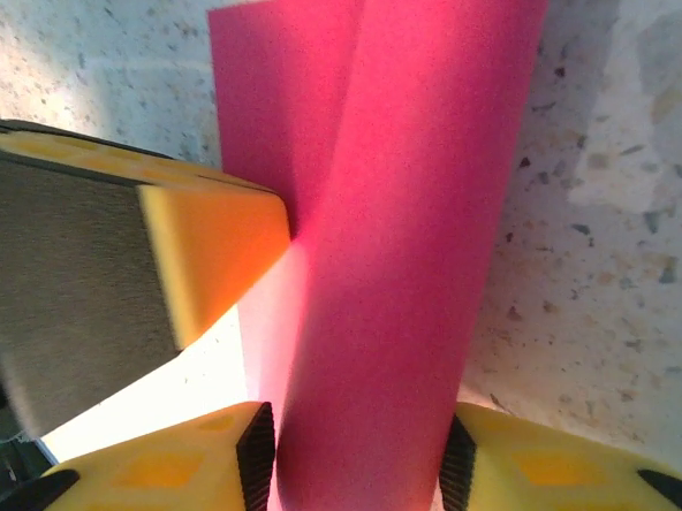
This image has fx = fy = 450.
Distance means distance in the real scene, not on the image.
- the spot at (78,334) to the spot at (568,151) straight line: 9.5 centimeters
- the spot at (568,151) z-depth: 7.6 centimeters
- camera depth of the spot at (414,235): 7.1 centimeters
- the spot at (565,76) camera distance: 7.3 centimeters
- the spot at (82,380) depth estimate: 9.0 centimeters
- the spot at (674,409) depth (from camera): 7.7 centimeters
- the spot at (77,62) observed depth: 16.2 centimeters
- measured depth of the spot at (78,334): 8.6 centimeters
